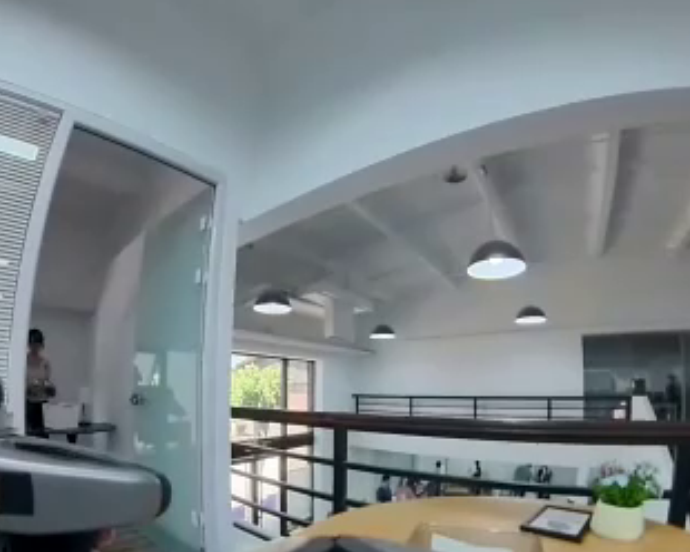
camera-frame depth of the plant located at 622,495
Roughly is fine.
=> 0.50 m.
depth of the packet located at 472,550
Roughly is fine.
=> 0.39 m.
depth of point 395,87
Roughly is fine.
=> 1.71 m.
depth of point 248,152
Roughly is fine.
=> 2.26 m.
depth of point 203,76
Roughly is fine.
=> 2.06 m.
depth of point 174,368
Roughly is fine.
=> 1.78 m.
